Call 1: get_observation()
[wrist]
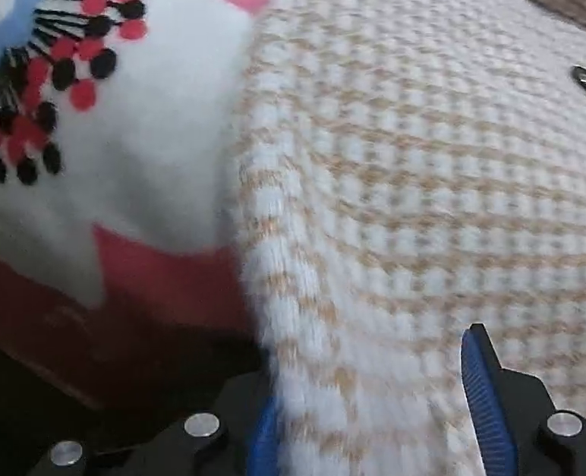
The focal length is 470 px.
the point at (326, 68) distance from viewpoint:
15.6 cm
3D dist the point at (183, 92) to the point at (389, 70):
7.6 cm
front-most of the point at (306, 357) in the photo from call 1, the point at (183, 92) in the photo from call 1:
The point at (306, 357) in the photo from call 1
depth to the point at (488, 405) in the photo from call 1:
7.1 cm
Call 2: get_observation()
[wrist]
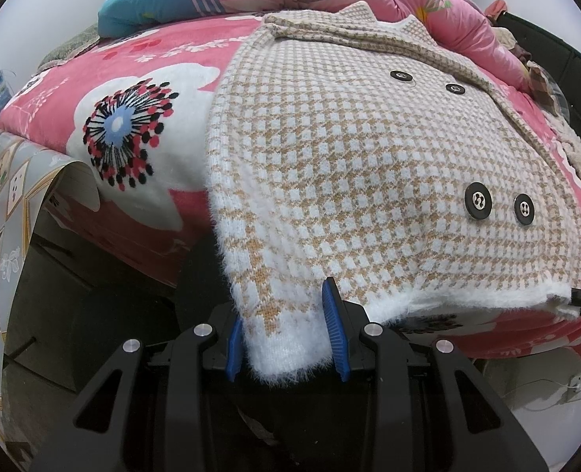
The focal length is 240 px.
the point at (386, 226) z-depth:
14.9 cm
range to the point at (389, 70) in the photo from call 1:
16.6 cm
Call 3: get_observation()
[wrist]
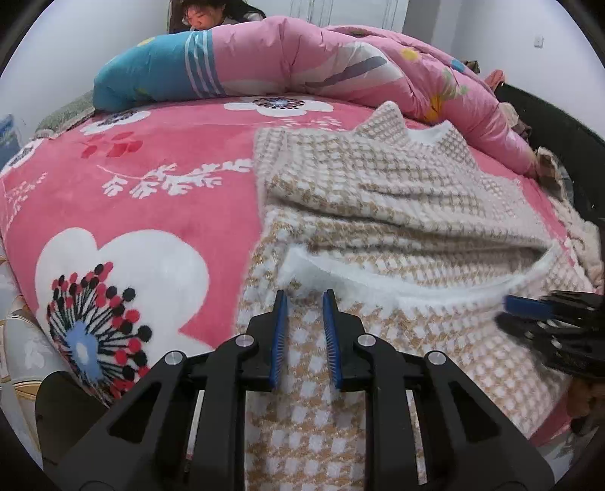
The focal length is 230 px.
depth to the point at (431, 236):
17.3 cm
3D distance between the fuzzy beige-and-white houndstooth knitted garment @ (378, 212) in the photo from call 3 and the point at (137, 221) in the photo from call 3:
20.2 cm
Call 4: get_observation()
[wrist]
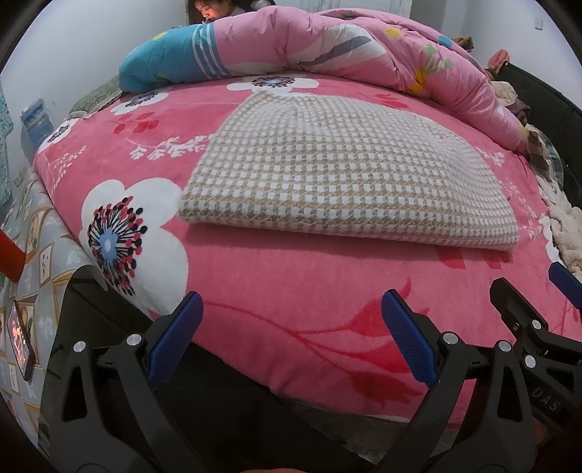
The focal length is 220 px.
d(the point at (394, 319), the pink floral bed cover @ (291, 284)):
11.3 cm
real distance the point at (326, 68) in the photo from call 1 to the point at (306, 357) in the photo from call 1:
10.3 cm
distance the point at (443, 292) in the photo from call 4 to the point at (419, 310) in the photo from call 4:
4.1 cm
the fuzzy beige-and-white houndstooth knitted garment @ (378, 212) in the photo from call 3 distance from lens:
17.1 cm
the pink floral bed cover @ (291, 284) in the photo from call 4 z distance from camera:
19.8 cm
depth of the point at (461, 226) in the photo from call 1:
15.0 cm
